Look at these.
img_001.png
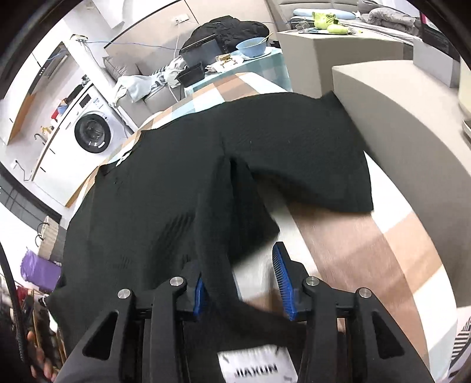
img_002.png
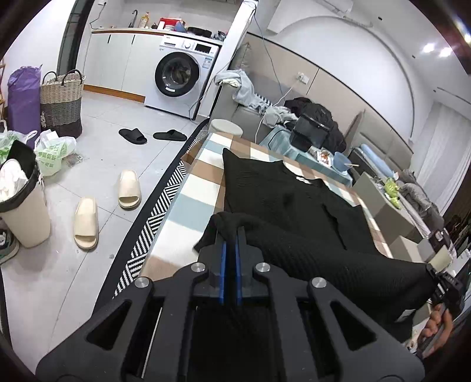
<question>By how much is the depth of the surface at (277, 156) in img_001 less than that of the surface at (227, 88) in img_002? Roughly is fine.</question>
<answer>54 inches</answer>
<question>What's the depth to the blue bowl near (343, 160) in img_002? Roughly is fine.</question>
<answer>51 inches</answer>
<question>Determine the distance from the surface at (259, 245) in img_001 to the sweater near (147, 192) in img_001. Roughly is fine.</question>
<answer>8 inches</answer>
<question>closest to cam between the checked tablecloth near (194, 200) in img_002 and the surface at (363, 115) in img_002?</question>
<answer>the checked tablecloth near (194, 200) in img_002</answer>
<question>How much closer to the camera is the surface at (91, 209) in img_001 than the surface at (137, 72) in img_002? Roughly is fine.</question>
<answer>55 inches</answer>
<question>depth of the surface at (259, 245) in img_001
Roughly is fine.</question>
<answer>6 inches</answer>
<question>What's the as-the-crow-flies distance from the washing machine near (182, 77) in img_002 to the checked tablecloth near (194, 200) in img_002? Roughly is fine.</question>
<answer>76 inches</answer>
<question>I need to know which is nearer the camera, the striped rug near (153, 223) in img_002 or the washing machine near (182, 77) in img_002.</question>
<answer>the striped rug</answer>
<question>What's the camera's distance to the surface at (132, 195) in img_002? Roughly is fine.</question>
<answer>33 inches</answer>
